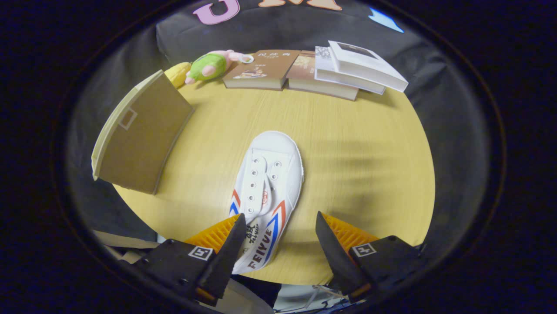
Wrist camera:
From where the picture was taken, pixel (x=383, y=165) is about 21.9 cm away.
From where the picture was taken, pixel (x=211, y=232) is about 9.6 cm away.
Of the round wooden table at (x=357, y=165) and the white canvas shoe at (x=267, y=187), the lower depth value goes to the white canvas shoe.
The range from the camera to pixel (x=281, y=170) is 19.2 cm.
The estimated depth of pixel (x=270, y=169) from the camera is 19.2 cm.
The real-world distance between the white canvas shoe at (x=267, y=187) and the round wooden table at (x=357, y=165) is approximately 15.8 cm.
